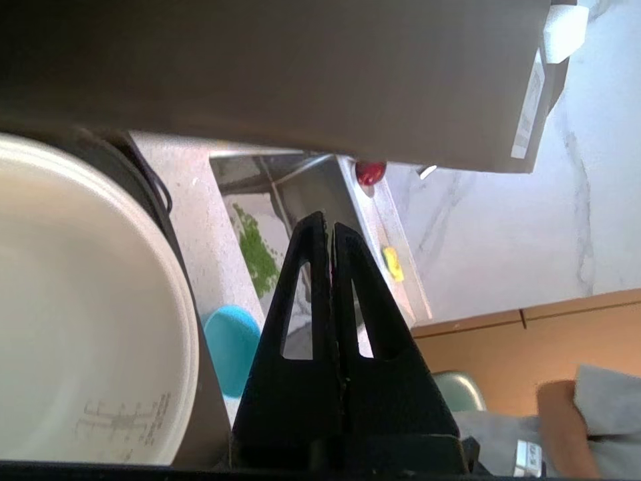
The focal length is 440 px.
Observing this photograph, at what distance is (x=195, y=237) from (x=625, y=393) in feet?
2.279

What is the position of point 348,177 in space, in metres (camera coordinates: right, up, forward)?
(0.067, 0.151, 1.065)

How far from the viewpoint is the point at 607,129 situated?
3.127ft

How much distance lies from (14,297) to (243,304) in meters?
0.336

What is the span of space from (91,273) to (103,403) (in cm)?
10.0

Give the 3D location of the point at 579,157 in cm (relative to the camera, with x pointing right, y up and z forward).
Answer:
(55.2, 17.7, 97.8)

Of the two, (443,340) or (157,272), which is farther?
(443,340)

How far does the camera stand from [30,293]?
12.42 inches

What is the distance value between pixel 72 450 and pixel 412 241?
953mm

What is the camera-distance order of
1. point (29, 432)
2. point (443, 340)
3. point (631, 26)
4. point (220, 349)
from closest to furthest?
point (29, 432) < point (220, 349) < point (631, 26) < point (443, 340)

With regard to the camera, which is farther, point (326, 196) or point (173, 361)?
point (326, 196)

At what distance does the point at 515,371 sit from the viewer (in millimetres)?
1623

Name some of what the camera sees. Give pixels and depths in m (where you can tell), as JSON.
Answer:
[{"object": "pot", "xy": [8, 294], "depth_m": 0.303}, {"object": "lid", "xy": [254, 74]}]

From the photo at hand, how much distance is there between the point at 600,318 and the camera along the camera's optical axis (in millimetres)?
1565

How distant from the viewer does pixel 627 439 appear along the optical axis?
699mm

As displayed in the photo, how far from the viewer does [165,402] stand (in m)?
0.290

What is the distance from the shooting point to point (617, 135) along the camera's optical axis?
95.2 cm

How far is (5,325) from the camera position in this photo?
0.977 feet
